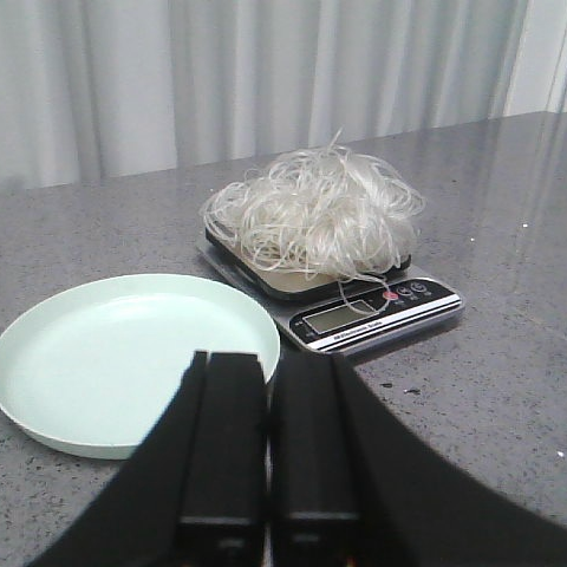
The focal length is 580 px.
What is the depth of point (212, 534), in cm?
7.2
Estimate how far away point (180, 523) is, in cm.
7.1
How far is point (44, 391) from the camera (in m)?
0.36
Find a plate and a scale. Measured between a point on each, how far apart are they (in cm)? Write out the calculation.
Plate: pixel (85, 371), depth ≈ 38.2 cm
Scale: pixel (308, 310), depth ≈ 42.1 cm
Gap across the image ≈ 15.4 cm
Depth gap = 42.1 - 38.2 = 3.9 cm
Distance = sqrt(gap across the image^2 + depth gap^2) = sqrt(15.4^2 + 3.9^2) = 15.9 cm
